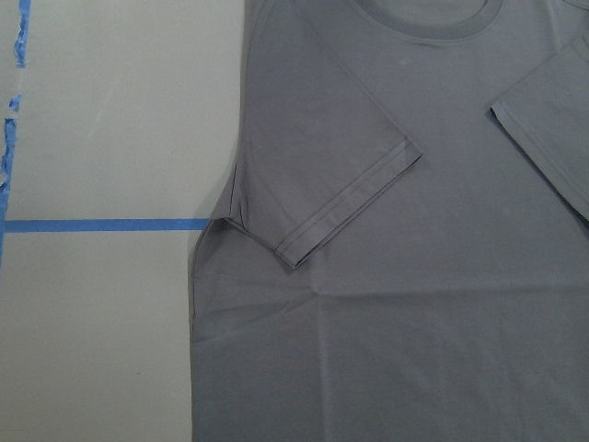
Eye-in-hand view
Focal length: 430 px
**How far into the scene is the spot at pixel 14,428, counting from the camera, in centimetres?**
31.4 centimetres, roughly.

**Camera-to-spot at pixel 583,413 range, in centimetres?**
Maybe 37.5 centimetres.

**Please determine how far apart the spot at pixel 386,148 and the spot at pixel 583,413 are. Report lengths in centimetres.**
Looks like 29.4 centimetres.

**Taking 70 centimetres as the threshold, is the spot at pixel 584,409 beyond it from the camera?**
nope

**Range to the spot at pixel 412,270, in centimetres?**
That's 38.4 centimetres.

**Quick one: depth of the spot at pixel 483,278, in centimetres?**
It's about 39.1 centimetres away.

**From the camera's point of view, which is nearer: the spot at pixel 282,408 or the spot at pixel 386,148?**
The spot at pixel 282,408.

